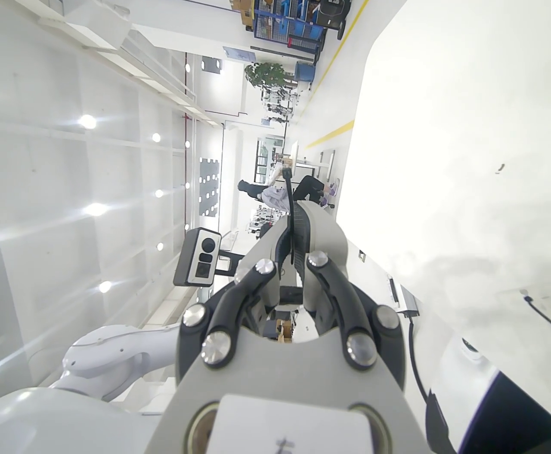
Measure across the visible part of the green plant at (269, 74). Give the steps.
True size ≈ 107.9 cm
Opposite edges: (245, 74), (286, 74)
Size in pixels = 286 − 245 = 41 px
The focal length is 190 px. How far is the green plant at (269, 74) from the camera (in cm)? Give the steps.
Distance = focal length × true size ÷ size in pixels = 190 × 107.9 ÷ 41 = 500.0 cm
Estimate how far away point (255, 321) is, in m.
0.080
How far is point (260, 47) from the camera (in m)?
4.193
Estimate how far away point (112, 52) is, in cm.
357.6
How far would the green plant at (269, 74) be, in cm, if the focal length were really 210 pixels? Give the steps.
Distance = focal length × true size ÷ size in pixels = 210 × 107.9 ÷ 41 = 552.7 cm
